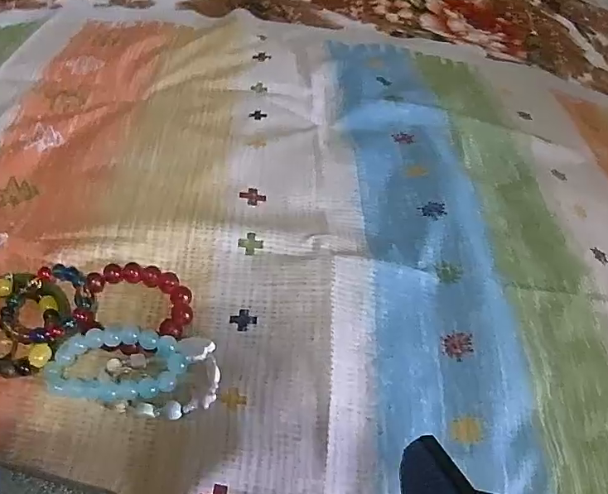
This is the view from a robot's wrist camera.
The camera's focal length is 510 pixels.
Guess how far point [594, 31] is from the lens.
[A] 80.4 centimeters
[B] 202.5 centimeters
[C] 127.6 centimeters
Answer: A
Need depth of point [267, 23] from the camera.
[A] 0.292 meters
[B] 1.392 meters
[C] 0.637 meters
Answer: C
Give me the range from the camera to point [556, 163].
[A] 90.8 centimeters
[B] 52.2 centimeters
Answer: B
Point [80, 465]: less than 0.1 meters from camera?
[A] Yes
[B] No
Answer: B
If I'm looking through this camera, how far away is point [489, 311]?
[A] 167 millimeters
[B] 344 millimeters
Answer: B
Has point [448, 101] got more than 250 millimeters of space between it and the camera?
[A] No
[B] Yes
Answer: B
